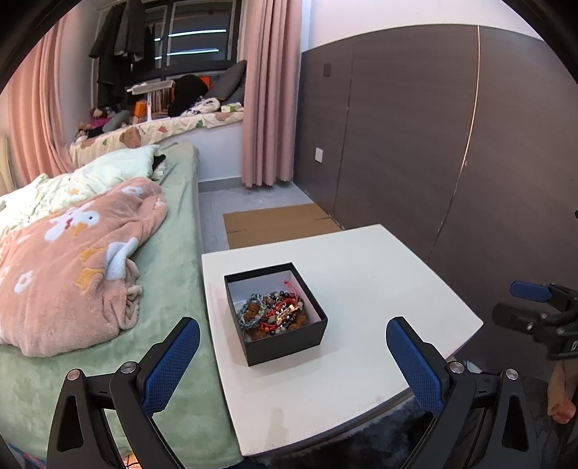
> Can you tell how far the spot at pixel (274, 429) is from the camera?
around 18.2 cm
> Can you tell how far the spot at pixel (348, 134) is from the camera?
around 117.1 cm
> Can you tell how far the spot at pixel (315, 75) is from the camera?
around 133.2 cm
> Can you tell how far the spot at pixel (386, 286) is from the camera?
around 38.7 cm
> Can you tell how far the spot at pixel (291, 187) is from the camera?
around 194.9 cm
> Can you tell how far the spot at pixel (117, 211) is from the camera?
around 47.2 cm
